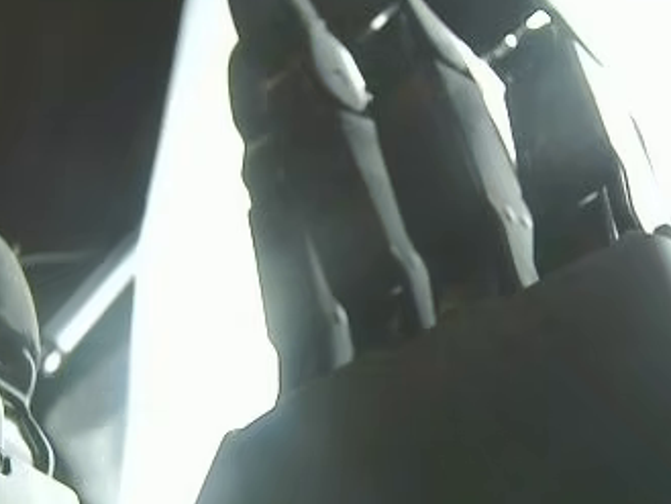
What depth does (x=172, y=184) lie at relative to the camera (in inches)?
21.90

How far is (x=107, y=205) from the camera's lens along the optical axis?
1.835 ft

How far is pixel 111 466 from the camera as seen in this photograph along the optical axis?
655mm

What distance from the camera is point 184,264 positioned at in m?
0.56

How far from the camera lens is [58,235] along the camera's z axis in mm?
553

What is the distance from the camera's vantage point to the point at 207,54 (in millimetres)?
512

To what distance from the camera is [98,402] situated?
0.64m

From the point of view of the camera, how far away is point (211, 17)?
1.650 feet

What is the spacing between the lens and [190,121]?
53.3cm
